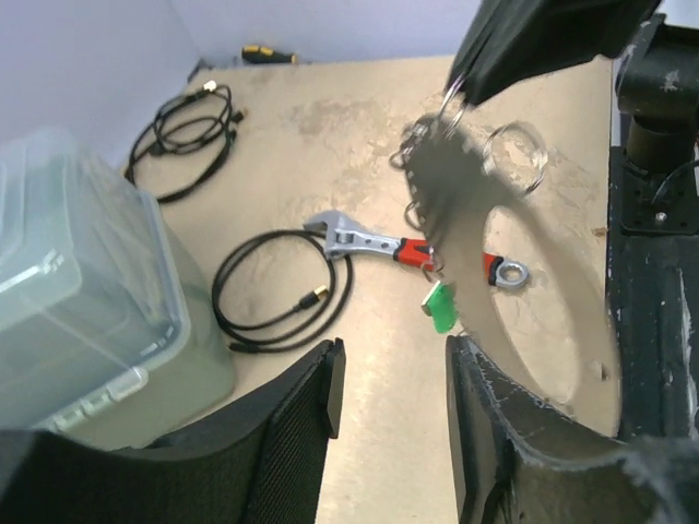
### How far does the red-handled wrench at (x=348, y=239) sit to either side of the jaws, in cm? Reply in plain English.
Lining my fingers up with the red-handled wrench at (x=348, y=239) takes a sideways move of 7.2cm left.

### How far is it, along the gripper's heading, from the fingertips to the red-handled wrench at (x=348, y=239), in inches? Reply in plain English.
Moving straight along its axis, the tool tip reaches the level of the red-handled wrench at (x=348, y=239) after 11.2in.

